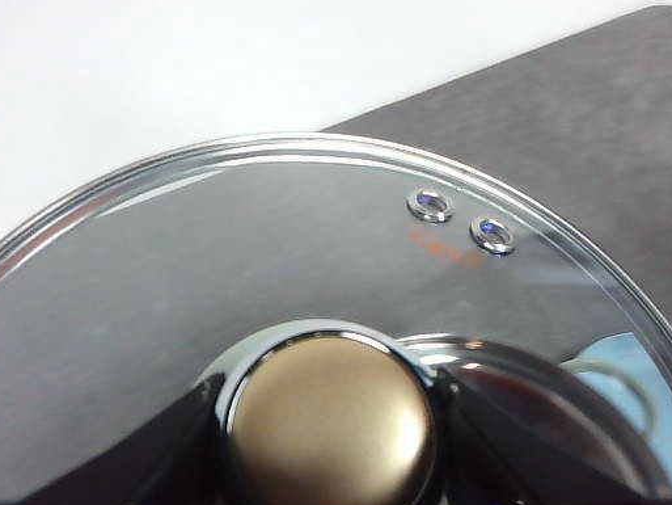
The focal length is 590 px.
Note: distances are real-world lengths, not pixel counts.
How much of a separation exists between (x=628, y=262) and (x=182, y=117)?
0.546 m

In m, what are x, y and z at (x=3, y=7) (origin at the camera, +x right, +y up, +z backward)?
(-0.324, 0.239, -0.585)

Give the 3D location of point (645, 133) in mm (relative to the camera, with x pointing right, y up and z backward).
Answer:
(409, 158, -802)

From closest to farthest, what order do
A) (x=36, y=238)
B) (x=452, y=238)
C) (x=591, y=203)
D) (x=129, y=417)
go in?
(x=129, y=417) < (x=36, y=238) < (x=452, y=238) < (x=591, y=203)

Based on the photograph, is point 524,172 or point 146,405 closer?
point 146,405

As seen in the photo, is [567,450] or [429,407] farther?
[567,450]

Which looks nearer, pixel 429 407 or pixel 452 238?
pixel 429 407

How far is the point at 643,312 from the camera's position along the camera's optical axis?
7.57 inches

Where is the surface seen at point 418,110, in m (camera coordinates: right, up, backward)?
(0.123, 0.211, -0.897)

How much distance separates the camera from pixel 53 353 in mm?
181

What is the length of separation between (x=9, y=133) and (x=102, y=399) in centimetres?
60.1

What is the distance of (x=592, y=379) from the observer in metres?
0.196

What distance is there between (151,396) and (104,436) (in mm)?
15

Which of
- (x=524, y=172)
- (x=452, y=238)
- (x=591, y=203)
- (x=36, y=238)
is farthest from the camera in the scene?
(x=524, y=172)

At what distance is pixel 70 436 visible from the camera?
16.0cm

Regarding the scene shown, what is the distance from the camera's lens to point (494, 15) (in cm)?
91.5

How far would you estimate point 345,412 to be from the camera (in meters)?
0.104

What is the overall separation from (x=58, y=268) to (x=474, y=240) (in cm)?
14.6

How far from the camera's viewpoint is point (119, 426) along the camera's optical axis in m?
0.159

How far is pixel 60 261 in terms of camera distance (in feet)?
0.673

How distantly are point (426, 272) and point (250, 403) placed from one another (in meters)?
0.120

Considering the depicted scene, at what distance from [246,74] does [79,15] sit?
0.676 feet

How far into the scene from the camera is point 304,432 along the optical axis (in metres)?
0.102
